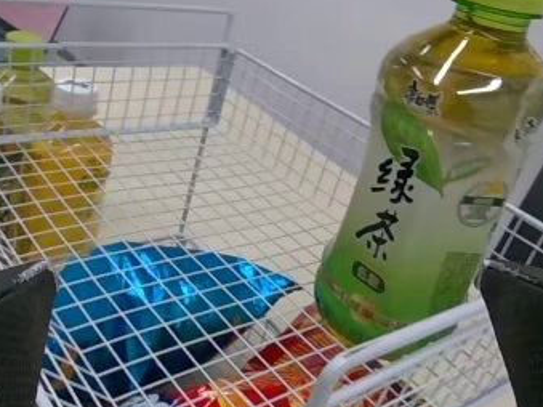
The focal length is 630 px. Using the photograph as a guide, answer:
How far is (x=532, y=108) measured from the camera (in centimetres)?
22.2

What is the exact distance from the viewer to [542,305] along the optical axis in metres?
0.089

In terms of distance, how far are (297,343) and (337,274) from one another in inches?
2.27

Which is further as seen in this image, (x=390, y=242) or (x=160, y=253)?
(x=160, y=253)

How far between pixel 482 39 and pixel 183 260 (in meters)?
0.184

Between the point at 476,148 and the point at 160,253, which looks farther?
the point at 160,253

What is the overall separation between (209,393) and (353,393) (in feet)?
0.409

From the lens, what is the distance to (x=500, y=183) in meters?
0.231

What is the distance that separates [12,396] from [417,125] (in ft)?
0.565

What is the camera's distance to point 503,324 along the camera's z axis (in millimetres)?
101

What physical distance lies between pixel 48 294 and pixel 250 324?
0.768ft

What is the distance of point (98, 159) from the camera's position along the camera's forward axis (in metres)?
0.405

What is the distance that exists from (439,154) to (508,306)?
5.01 inches

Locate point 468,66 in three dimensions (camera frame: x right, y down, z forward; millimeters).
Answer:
(64, -45, 213)

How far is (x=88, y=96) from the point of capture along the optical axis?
39.0 centimetres

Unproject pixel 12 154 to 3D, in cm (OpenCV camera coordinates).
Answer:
(-15.5, -2.9, 36.4)

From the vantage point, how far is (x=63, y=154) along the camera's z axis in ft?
1.276

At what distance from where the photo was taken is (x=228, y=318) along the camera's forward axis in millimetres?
320

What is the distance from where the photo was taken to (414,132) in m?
0.221

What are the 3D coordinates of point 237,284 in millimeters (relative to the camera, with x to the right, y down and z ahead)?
(-18, 43, 330)
